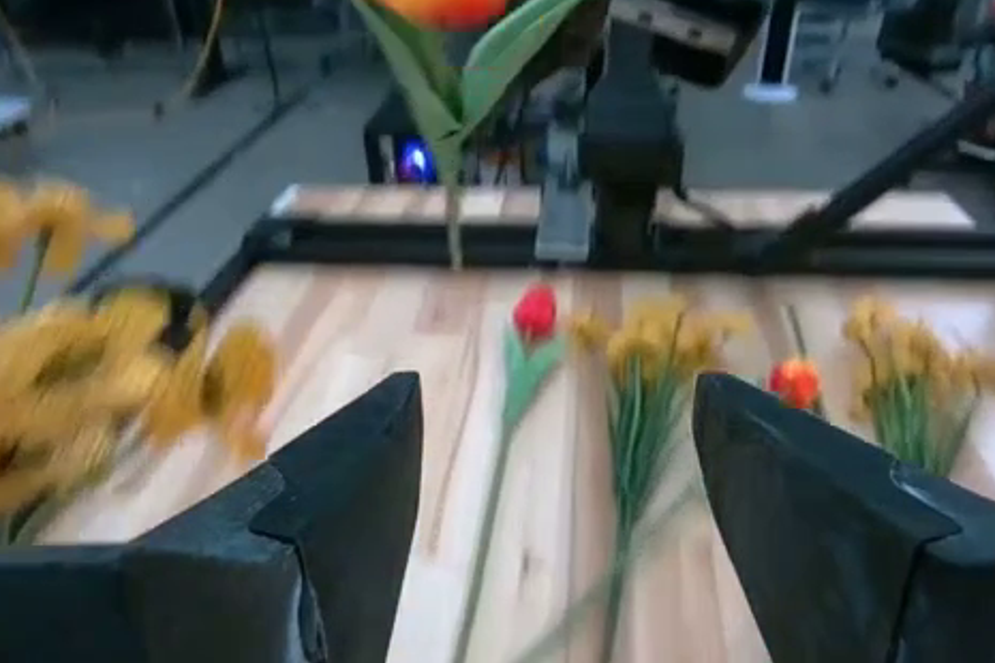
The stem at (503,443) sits 37.2 centimeters from the gripper's fingertips.
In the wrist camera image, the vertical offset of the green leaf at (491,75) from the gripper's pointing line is 4.2 centimeters up.
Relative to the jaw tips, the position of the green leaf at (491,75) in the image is higher.
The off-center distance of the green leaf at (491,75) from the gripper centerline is 1.2 centimeters left.
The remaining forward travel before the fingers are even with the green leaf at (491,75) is 15.1 centimeters.
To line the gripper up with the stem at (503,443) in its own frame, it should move 0.5 centimeters left and 20.5 centimeters down.
